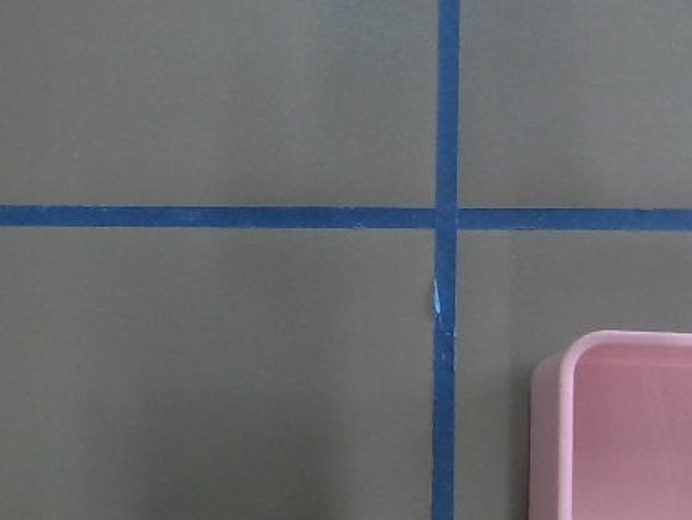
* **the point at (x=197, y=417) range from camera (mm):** 355
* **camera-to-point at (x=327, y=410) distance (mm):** 352
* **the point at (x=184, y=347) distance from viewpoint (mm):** 358
